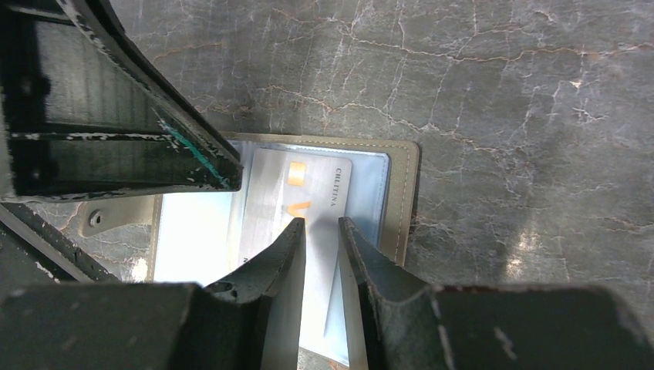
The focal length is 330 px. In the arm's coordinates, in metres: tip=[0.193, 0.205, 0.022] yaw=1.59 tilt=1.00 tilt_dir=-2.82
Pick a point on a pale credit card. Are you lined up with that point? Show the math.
Pale credit card: at (298, 186)
Spot straight below the gripper: (329, 223)
Error right in the picture ≈ -0.017 m
Error up in the picture ≈ 0.018 m
Picture right, in the arm's axes = (cos(yaw), sin(yaw)) = (cos(1.59), sin(1.59)) = (-0.019, 1.000)
Picture up, in the arm's axes = (-sin(yaw), cos(yaw)) = (-1.000, -0.019)
Move = error right · picture right + error up · picture up = -0.017 · (-0.019, 1.000) + 0.018 · (-1.000, -0.019) = (-0.018, -0.017) m
Target = tip + move = (0.193, 0.205) + (-0.018, -0.017) = (0.175, 0.188) m
Distance to move = √((-0.018)² + (-0.017)²) = 0.025 m
Lined up (within 0.02 m)? 0.025 ≥ 0.02, so no
